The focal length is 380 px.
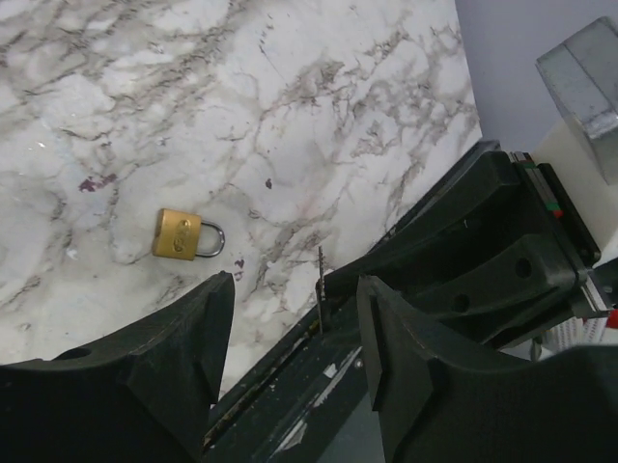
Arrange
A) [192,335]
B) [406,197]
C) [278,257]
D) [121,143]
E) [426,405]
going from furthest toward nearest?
1. [406,197]
2. [278,257]
3. [121,143]
4. [192,335]
5. [426,405]

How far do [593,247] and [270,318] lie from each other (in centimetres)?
28.0

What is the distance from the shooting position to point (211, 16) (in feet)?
1.014

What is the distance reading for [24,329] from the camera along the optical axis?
0.774ft

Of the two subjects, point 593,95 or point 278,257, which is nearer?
point 593,95

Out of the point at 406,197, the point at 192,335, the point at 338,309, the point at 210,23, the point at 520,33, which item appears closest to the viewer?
the point at 192,335

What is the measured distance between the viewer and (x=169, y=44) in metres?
0.287

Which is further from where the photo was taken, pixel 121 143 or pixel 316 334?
pixel 316 334

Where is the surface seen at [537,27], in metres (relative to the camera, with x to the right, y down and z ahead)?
(0.334, -0.310, 0.555)

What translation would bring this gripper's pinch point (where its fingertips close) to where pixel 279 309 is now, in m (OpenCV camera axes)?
(-0.026, 0.053, 0.226)

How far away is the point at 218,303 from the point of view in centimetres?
12.6

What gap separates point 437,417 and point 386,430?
0.145ft

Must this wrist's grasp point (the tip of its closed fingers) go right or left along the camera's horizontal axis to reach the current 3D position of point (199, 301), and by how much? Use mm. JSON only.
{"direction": "left", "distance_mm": 26}

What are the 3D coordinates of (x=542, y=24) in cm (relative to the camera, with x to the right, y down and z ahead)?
(33.7, -31.1, 54.9)

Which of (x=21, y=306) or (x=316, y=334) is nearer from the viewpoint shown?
(x=21, y=306)

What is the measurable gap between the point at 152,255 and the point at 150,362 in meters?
0.232

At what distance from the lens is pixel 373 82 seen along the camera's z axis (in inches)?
17.87

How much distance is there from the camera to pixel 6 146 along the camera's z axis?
0.738 ft

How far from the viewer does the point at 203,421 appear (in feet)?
0.360

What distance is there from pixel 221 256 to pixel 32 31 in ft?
0.647

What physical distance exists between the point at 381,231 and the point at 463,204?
306 mm

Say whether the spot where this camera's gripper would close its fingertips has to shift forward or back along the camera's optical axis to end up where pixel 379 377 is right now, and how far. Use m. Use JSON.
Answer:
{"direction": "back", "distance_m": 0.043}

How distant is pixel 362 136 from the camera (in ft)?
1.462

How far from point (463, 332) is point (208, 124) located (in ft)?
0.813

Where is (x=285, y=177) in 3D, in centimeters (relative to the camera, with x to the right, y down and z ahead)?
(-2.6, -5.7, 37.1)

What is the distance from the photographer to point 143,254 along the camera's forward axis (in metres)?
0.283

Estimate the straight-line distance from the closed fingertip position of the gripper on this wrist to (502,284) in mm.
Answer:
84
